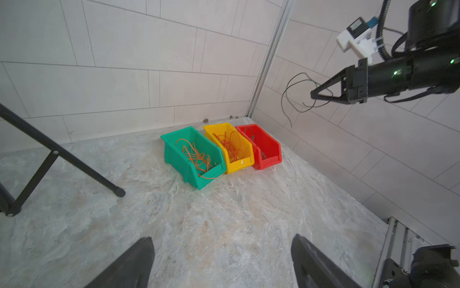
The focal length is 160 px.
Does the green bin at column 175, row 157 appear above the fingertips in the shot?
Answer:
Yes
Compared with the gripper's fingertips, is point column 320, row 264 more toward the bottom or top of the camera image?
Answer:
Bottom
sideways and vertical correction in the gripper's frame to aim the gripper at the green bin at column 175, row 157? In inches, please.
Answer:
Left 5.5 inches, then down 5.3 inches
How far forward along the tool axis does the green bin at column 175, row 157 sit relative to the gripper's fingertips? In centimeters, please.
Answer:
33.8 centimeters
